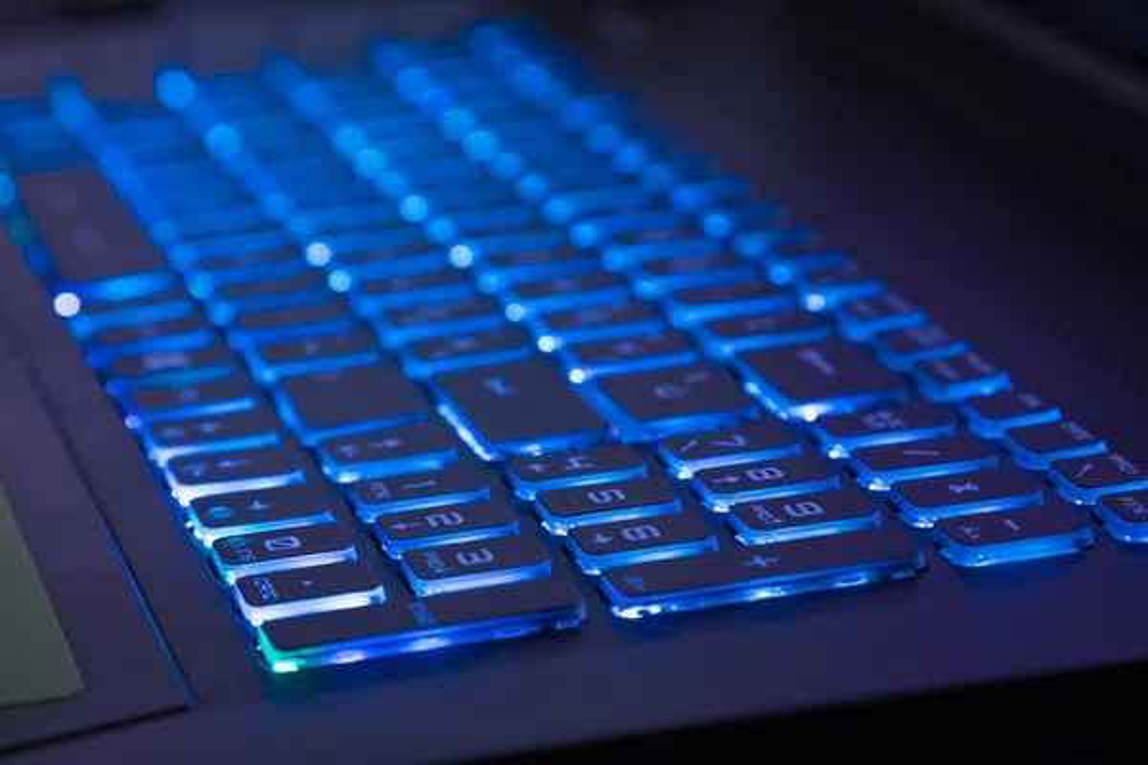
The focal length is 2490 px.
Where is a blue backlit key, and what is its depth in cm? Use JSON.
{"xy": [762, 572], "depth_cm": 26.2}
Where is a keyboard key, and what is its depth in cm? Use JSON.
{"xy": [419, 626], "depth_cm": 25.0}
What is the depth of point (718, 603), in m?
0.260
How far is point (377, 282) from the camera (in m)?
0.340
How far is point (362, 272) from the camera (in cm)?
34.4
